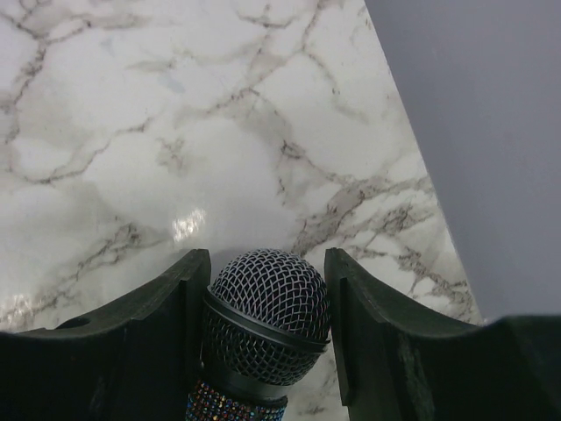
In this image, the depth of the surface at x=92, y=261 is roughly 145 mm.
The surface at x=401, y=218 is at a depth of 210 mm.
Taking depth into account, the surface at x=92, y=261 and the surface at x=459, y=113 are 225 mm apart.
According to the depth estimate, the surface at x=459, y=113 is 220 mm from the camera.
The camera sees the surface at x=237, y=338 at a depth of 110 mm.
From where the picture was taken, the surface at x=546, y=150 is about 190 mm away.
